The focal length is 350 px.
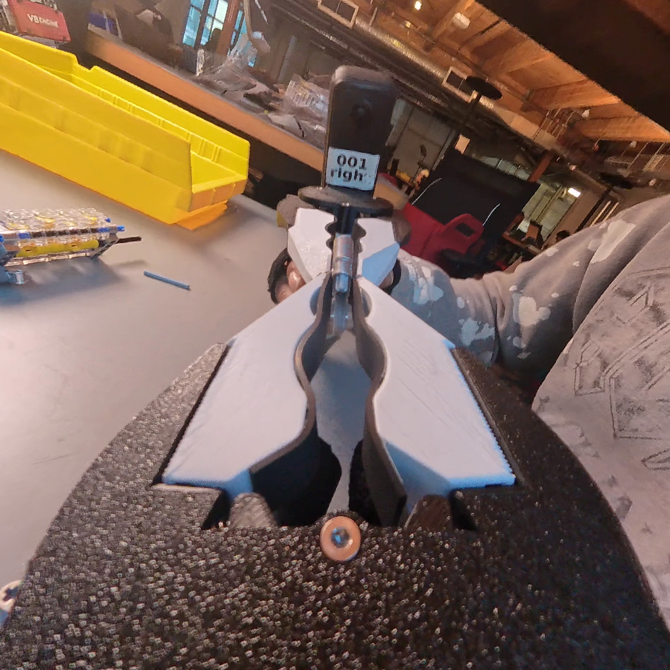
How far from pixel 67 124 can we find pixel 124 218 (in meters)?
0.109

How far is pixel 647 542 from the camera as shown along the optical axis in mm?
192

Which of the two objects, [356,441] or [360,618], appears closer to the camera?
[360,618]

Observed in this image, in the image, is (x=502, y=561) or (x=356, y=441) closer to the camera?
(x=502, y=561)

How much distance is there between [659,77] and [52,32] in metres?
4.916

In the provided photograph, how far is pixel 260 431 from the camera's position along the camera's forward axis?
0.075 m

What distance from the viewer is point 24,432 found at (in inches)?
6.90

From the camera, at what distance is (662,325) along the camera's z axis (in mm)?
236

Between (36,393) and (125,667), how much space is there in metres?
0.199

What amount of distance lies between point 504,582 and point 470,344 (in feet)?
1.318

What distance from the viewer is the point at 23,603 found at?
5.4 centimetres

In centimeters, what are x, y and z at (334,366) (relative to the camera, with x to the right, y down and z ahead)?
(0.1, 2.8, 33.4)

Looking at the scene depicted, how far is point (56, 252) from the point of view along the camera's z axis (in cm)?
28.4

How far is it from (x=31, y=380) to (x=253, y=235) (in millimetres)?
376

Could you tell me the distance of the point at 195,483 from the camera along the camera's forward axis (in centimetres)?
6.6

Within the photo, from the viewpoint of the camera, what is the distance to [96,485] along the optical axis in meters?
0.066

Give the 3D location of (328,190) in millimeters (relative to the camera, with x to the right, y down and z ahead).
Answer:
(-4, -115, 271)

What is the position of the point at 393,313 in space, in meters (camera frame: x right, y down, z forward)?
(0.019, -0.007, 0.109)

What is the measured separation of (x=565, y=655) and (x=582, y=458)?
262mm

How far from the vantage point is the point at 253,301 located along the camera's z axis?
0.368 m
